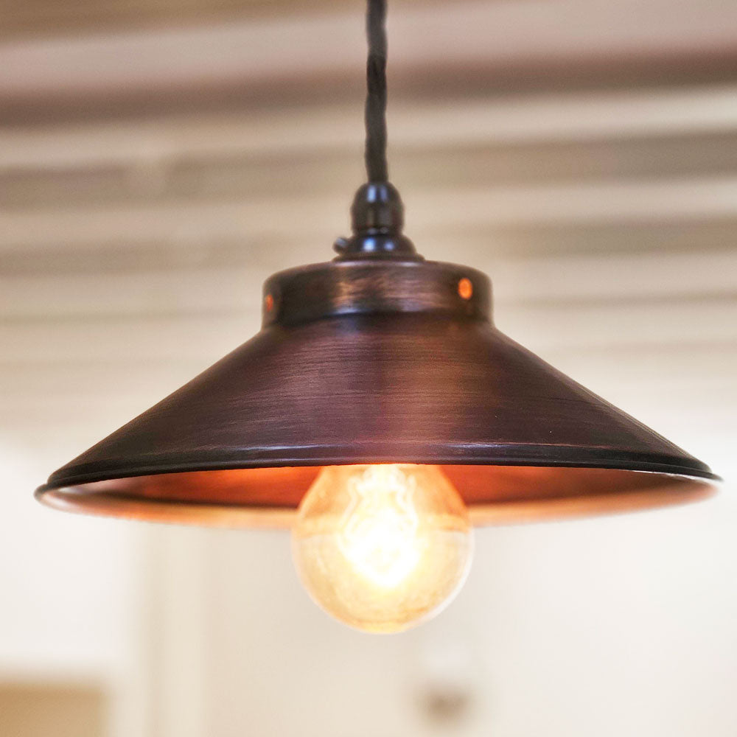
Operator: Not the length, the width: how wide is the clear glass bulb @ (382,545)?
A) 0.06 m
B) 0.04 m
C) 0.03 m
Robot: A)
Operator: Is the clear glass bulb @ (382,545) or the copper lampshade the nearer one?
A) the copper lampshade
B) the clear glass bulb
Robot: A)
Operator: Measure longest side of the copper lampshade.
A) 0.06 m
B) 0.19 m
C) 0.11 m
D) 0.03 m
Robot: B)
